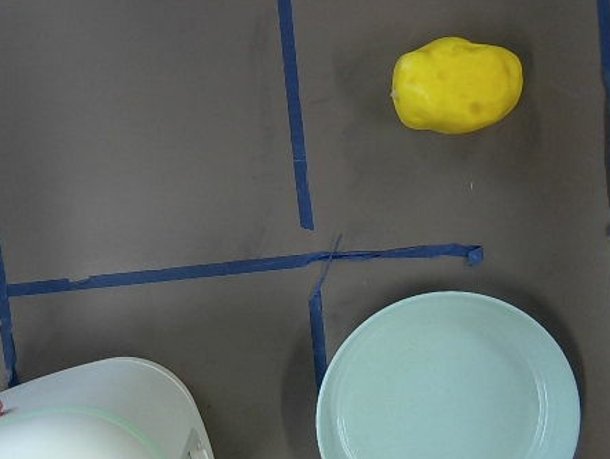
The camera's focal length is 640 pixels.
est. distance the spot at pixel (310,255) to the spot at pixel (474,273) (cm) ... 13
distance camera to the spot at pixel (393,88) (cm) ... 46
Euclidean distance the spot at pixel (393,88) to the spot at pixel (361,342) (cm) ... 19
camera-to-spot at pixel (310,64) distance (cm) ... 49
the spot at pixel (310,64) / the spot at pixel (33,19) distance (cm) ... 21
distance from camera to the spot at pixel (33,19) (cm) ... 48
